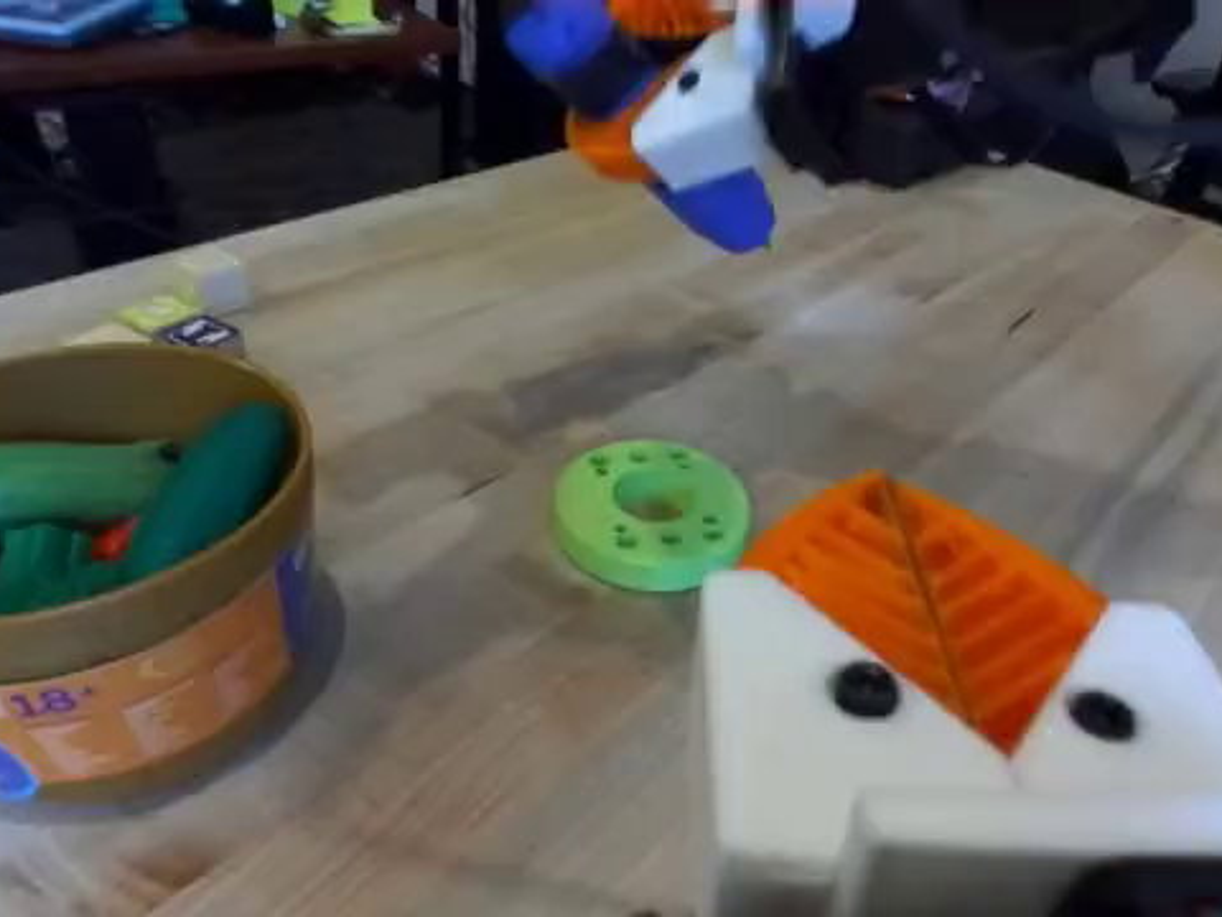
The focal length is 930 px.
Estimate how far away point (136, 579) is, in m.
0.260
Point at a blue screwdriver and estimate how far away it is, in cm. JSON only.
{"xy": [731, 210], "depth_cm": 38.0}
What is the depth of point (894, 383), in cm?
55.7
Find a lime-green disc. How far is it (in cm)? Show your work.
Position in the image: (650, 518)
Edge pixels: (553, 515), (752, 515)
Size in the image = 752 - 553 = 199 px
True size ≈ 8.8 cm
Distance from the camera = focal length * true size / size in the image = 930 * 8.8 / 199 = 41.1 cm
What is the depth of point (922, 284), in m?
0.675
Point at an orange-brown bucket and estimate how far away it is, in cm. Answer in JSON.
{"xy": [105, 689], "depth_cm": 25.2}
